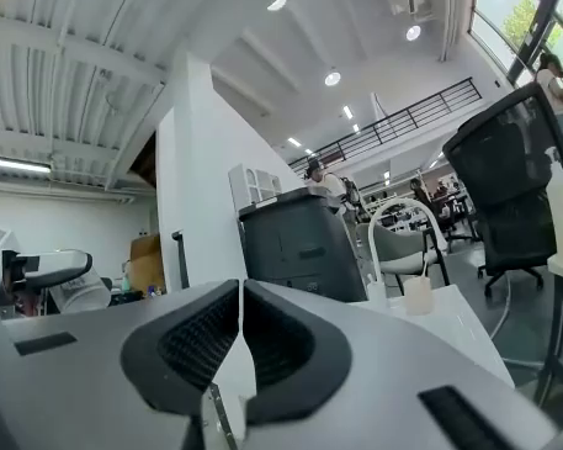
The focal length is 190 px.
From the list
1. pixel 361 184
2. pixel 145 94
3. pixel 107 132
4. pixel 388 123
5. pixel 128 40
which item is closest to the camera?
pixel 128 40

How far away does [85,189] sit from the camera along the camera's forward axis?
254.9cm

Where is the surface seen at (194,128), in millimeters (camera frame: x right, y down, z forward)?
(-492, -550, 897)

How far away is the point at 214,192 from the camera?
955mm

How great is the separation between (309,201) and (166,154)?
1.665 metres

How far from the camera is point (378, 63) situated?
4171 mm

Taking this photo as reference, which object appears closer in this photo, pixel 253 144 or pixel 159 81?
pixel 159 81

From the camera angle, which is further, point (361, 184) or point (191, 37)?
point (361, 184)

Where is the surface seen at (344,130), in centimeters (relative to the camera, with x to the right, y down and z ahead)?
(218.3, -303.7, 567.8)

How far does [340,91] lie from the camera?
4824 mm

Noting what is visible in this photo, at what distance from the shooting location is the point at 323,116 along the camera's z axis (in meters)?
5.360

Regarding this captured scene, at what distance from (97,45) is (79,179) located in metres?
3.245

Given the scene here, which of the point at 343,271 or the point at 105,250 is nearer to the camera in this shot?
the point at 343,271

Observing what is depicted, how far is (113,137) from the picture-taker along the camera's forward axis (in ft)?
5.912

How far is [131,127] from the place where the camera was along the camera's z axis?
1.622 m

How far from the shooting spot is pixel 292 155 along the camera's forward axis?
6498 mm

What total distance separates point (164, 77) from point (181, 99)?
72.5 centimetres

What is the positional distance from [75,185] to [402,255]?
520.9 cm

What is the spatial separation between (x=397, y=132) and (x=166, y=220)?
20.353 ft

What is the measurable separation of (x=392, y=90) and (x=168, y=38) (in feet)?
20.080

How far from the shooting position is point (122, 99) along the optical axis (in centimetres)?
129.6

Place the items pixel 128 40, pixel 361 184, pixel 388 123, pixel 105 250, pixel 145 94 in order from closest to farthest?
pixel 128 40, pixel 145 94, pixel 105 250, pixel 388 123, pixel 361 184

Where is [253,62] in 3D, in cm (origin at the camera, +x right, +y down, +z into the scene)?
(-55.9, -418.8, 370.4)
